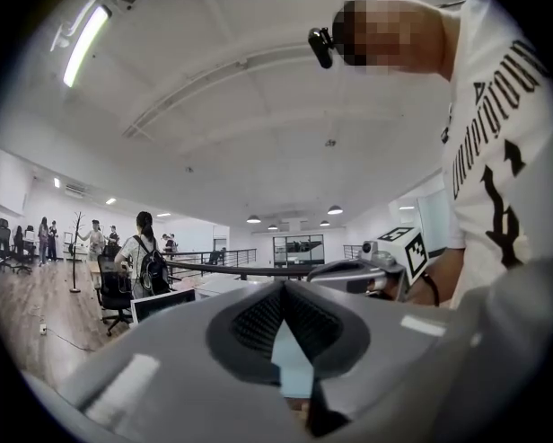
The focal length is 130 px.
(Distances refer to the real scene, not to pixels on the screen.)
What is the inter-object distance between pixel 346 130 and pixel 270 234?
6.509 meters

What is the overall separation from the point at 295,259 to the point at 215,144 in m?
6.559

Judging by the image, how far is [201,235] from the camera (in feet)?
19.608

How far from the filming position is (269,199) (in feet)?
18.077

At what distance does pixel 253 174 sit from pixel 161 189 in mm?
2611

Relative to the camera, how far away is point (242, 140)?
2721 mm

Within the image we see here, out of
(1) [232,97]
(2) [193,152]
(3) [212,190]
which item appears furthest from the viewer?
(3) [212,190]

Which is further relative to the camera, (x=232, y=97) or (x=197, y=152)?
(x=197, y=152)

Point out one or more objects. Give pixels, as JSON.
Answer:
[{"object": "computer monitor", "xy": [161, 302]}]

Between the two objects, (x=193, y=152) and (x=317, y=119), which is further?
(x=193, y=152)

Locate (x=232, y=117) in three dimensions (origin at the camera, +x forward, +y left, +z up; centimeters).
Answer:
(211.3, 83.8, 198.0)

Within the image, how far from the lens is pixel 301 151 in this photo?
309.0cm

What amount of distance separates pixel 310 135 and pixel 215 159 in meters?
2.457

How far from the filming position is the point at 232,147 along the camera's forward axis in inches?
114.98

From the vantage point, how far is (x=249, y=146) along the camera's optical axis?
115.40 inches

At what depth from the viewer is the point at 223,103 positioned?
1796mm

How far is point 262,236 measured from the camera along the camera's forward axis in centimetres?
811.0

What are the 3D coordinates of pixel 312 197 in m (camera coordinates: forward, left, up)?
(5.349, -1.486, 0.989)
